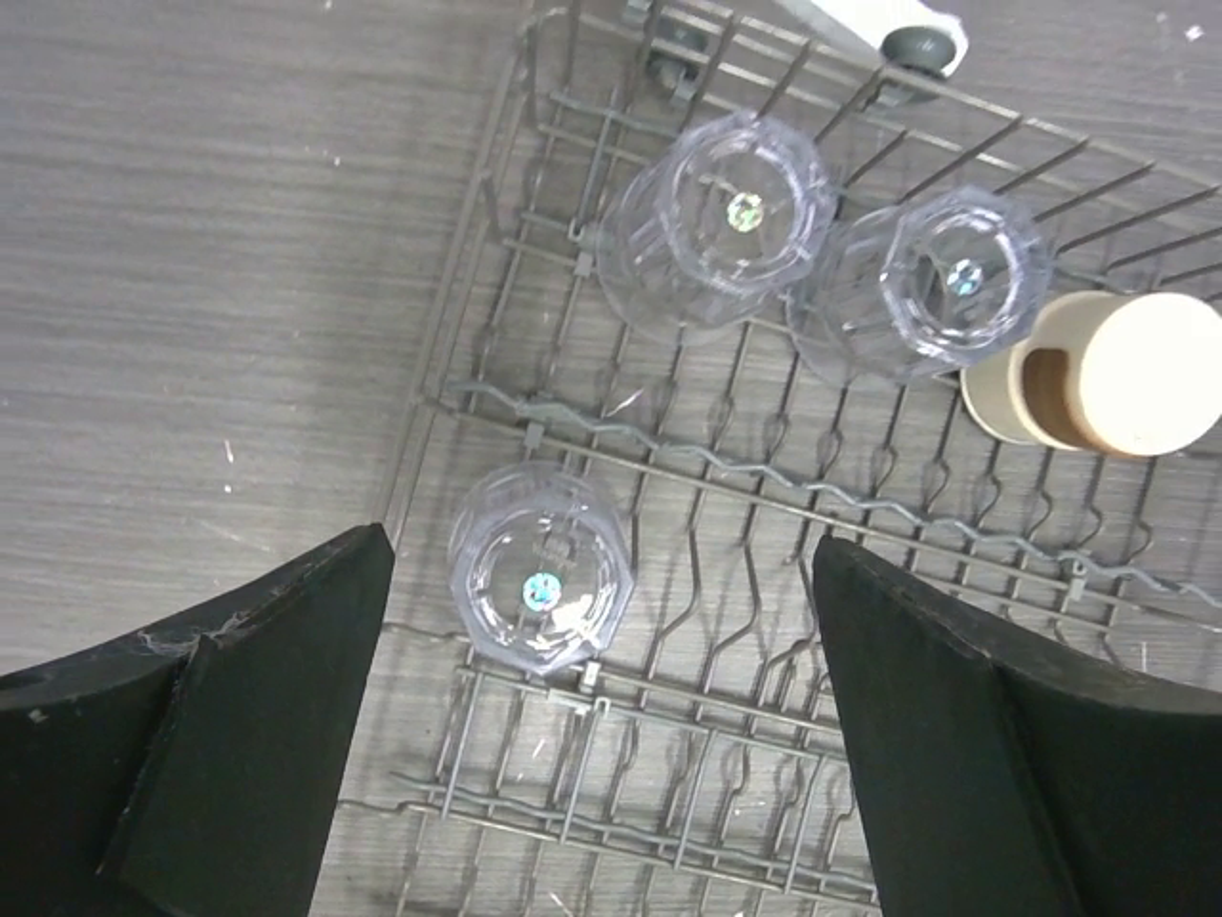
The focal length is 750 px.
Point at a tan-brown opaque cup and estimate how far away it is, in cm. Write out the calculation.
Position in the image: (1114, 373)
Opposite edges: (1091, 293), (1091, 447)
Span in pixels = 447 − 293 = 154 px
Real span ≈ 6.3 cm
Distance from the camera = focal length × real span ÷ span in pixels = 750 × 6.3 ÷ 154 = 30.7 cm
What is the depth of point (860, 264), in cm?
28.9
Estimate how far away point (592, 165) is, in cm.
35.6
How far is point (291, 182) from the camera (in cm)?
34.5
